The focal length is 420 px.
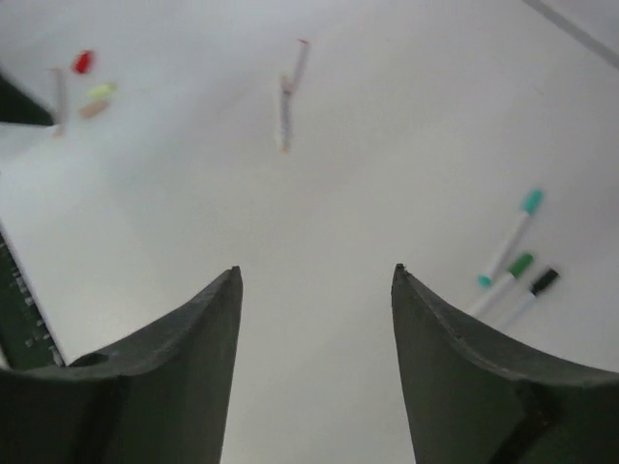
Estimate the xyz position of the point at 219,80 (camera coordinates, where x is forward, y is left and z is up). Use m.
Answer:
(0.542, 0.117, 0.196)

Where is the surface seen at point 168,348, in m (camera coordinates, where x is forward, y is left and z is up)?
(0.081, 0.027, -0.023)

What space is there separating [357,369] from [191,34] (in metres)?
0.489

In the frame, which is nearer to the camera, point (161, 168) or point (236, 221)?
point (236, 221)

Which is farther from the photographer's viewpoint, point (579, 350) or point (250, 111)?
point (250, 111)

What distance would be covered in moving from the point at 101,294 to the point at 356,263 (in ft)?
0.907

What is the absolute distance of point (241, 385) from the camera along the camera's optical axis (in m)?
0.405

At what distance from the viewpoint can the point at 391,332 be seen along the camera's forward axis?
407mm

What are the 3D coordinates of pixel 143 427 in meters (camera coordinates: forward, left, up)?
(0.064, 0.025, -0.030)

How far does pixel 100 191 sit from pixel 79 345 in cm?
17.8

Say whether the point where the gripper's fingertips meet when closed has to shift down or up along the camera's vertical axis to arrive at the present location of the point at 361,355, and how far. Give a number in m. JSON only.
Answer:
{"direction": "down", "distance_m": 0.103}

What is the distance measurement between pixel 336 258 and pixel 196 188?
0.184 metres

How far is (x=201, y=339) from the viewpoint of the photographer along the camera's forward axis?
3.71 inches

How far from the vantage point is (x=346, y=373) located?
0.398 meters

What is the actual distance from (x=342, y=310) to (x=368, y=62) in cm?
31.8

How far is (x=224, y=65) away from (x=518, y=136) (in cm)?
37.7

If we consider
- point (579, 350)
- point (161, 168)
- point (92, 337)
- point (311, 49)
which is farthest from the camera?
point (311, 49)

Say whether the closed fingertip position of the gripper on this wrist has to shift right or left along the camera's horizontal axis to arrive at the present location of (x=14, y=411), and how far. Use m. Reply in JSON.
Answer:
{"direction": "left", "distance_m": 0.033}

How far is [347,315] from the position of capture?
418 millimetres

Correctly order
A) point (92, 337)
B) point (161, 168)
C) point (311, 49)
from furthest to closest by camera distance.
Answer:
point (311, 49) > point (161, 168) > point (92, 337)

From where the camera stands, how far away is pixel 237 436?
1.278 ft

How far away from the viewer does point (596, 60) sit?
1.626ft

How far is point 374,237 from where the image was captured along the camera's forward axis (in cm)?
44.5

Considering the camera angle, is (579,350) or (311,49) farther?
(311,49)

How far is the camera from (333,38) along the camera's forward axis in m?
0.549

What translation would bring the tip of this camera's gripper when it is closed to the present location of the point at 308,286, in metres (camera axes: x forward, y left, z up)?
(0.284, 0.004, -0.040)

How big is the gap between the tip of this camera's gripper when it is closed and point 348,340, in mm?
278
